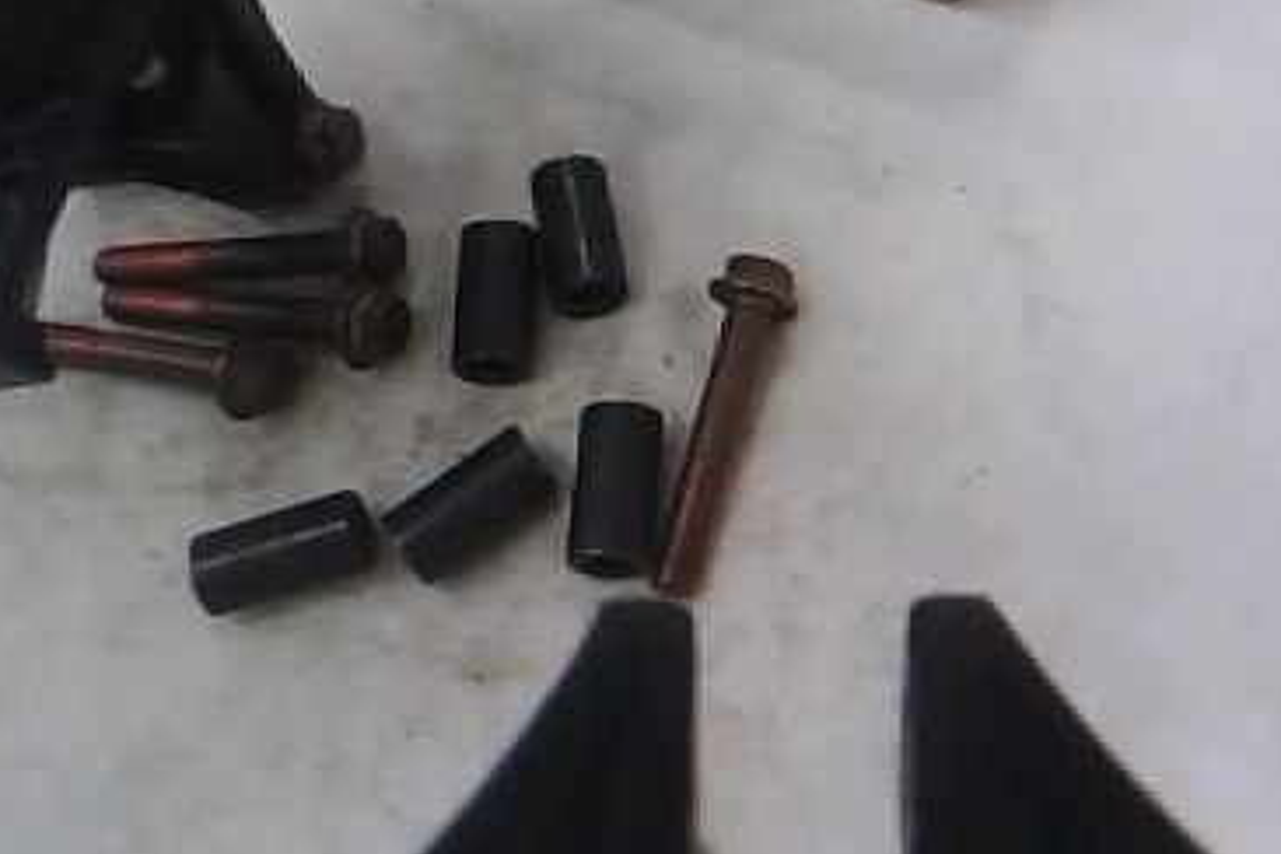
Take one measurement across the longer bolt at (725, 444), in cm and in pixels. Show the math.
Real size: about 7.3 cm
Edges: (697, 591), (762, 258)
Apparent size = sqrt((762 - 697)^2 + (591 - 258)^2) = 339 px
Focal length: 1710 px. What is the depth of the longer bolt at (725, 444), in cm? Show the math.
Distance from the camera = focal length * real size / apparent size = 1710 * 7.3 / 339 = 36.8 cm
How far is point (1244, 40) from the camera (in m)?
0.399
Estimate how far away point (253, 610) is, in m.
0.368
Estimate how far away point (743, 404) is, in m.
0.367
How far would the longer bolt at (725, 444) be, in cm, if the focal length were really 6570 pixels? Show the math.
Distance from the camera = focal length * real size / apparent size = 6570 * 7.3 / 339 = 141.5 cm
